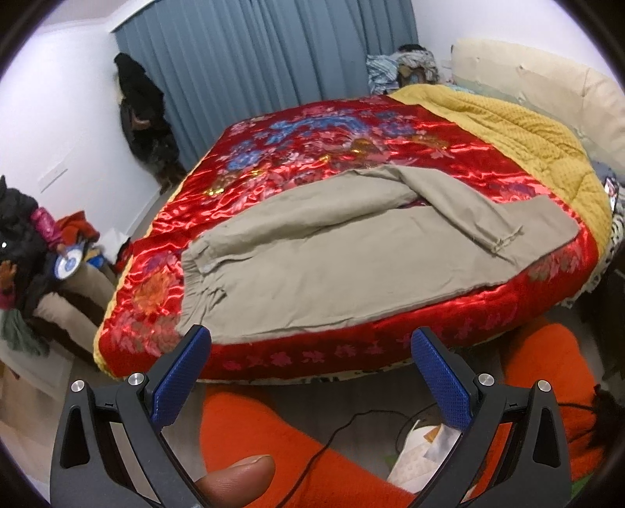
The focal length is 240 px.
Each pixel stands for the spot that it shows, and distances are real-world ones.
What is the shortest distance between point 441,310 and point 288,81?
2.475m

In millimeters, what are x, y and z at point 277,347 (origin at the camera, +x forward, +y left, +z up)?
(334, 47, -131)

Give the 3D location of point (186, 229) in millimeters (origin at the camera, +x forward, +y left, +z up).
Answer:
(579, 327, 76)

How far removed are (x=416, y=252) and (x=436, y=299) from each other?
0.328 feet

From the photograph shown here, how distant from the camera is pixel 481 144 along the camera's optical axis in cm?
64.0

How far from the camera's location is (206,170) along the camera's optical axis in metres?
0.923

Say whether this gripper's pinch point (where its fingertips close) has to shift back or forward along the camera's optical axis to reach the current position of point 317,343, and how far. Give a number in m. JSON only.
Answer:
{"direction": "forward", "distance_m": 0.197}

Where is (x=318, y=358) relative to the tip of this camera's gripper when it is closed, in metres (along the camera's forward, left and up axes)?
(0.216, -0.014, -0.119)

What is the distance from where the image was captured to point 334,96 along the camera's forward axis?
6.638 feet

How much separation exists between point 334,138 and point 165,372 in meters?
0.950

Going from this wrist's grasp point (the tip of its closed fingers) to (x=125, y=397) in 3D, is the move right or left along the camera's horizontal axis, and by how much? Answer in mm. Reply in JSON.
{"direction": "left", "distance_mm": 60}

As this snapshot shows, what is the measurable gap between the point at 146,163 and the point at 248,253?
242.0cm

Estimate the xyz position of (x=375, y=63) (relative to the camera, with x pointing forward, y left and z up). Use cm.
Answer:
(173.2, -65.6, 191.8)

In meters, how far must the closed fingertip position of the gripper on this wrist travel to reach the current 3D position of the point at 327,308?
0.207

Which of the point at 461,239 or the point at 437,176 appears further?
the point at 437,176

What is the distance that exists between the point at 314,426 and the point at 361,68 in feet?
8.820

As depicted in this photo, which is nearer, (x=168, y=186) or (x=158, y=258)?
(x=158, y=258)

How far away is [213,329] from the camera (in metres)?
0.338

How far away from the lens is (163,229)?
0.652 metres

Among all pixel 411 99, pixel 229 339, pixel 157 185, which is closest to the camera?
pixel 229 339

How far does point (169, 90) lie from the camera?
171.5 cm

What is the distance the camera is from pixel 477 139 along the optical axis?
673 millimetres

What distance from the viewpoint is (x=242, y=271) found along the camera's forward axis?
41.5cm

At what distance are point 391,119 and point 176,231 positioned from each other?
1.001 meters

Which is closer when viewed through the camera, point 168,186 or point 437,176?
point 437,176

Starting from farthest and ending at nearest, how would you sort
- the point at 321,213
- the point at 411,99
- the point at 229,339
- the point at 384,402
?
the point at 411,99, the point at 384,402, the point at 321,213, the point at 229,339

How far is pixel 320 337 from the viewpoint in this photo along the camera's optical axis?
0.320 m
